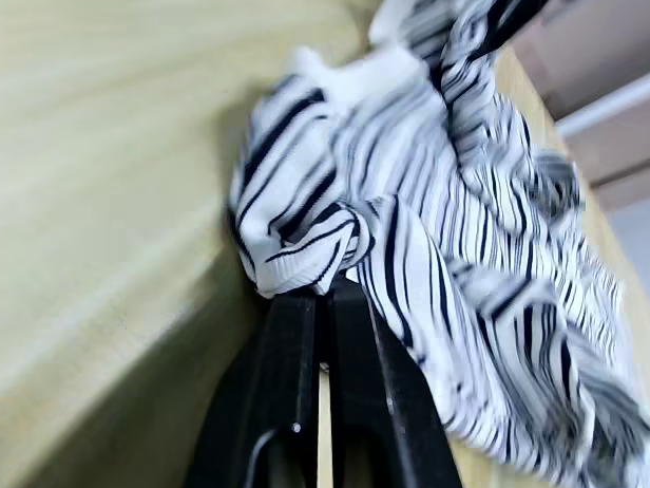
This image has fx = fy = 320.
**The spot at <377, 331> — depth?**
It's roughly 2.7 in from the lens.

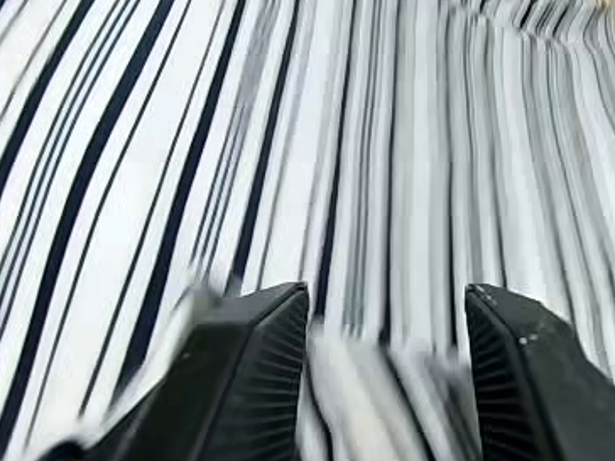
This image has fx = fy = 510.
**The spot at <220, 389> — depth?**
It's roughly 2.6 in from the lens.

